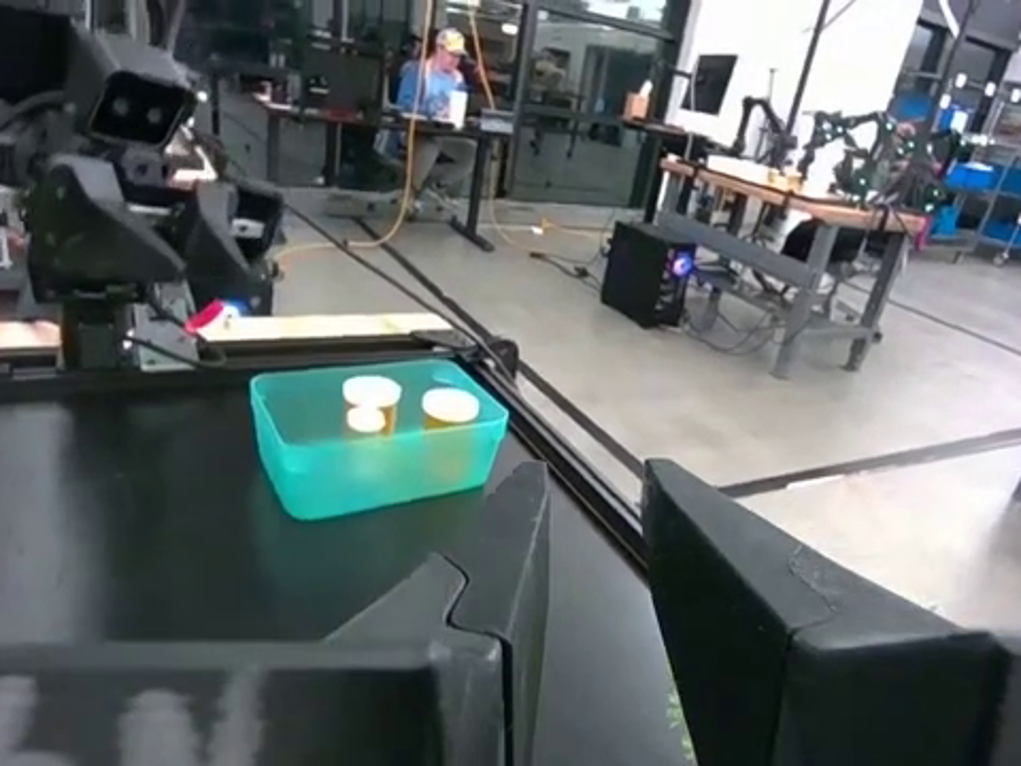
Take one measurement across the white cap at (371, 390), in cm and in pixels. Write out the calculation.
Actual size ~ 4.5 cm
Edges: (343, 388), (398, 393)
Size in pixels = sqrt((398 - 343)**2 + (393 - 388)**2) = 55 px
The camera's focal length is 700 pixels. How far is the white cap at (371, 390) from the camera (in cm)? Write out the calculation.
Depth = focal length * actual size / size in pixels = 700 * 4.5 / 55 = 57.3 cm
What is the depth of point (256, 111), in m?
3.98
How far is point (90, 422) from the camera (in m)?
0.58
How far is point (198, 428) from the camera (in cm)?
59.7
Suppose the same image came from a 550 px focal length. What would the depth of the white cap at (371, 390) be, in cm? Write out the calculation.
Depth = focal length * actual size / size in pixels = 550 * 4.5 / 55 = 45.0 cm
